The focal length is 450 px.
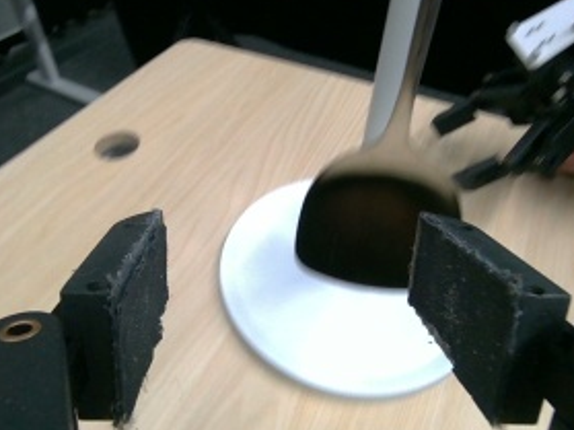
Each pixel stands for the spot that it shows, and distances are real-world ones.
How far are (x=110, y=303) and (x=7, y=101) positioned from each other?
2.054m

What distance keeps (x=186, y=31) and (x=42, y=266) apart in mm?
1445

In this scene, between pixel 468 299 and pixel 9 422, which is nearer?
pixel 9 422

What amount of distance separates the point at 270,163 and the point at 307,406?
0.254 metres

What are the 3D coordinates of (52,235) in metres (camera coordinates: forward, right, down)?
(0.385, -0.211, 0.019)

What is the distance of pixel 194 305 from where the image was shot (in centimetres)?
34.5

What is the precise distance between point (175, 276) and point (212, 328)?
0.191 feet

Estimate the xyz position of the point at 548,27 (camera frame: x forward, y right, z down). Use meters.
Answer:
(0.378, 0.211, -0.152)

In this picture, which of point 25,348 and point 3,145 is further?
point 3,145

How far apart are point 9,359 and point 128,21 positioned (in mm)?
1662

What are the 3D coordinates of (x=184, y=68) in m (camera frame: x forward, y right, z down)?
(0.605, -0.142, -0.201)

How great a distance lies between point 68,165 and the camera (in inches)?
17.86

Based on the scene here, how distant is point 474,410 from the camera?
305 mm

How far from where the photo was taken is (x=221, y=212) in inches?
16.45

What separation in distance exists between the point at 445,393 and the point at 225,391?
0.149 meters

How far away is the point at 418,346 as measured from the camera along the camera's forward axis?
0.325 metres

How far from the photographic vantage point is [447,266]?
3.60 inches

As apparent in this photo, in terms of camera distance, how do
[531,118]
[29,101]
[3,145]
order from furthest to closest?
[29,101]
[3,145]
[531,118]

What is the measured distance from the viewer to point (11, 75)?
1862 millimetres

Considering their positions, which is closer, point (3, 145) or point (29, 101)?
point (3, 145)

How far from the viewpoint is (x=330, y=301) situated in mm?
346

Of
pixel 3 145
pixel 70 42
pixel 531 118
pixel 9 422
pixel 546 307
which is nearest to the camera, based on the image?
pixel 9 422

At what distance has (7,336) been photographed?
0.061m
